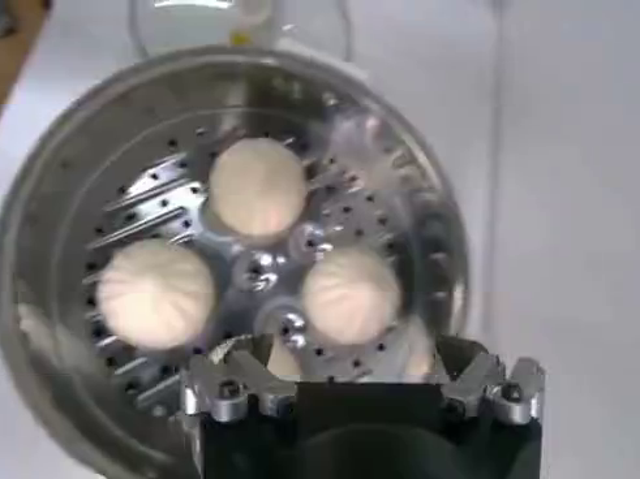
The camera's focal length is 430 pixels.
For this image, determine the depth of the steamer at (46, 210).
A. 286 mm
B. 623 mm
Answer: A. 286 mm
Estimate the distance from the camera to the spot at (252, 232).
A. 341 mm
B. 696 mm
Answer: A. 341 mm
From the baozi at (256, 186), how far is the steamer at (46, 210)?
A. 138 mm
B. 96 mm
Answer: A. 138 mm
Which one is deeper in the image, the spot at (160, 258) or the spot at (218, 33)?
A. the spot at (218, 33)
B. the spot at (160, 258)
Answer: A. the spot at (218, 33)
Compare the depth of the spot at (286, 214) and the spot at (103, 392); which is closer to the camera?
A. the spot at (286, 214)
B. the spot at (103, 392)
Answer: B. the spot at (103, 392)
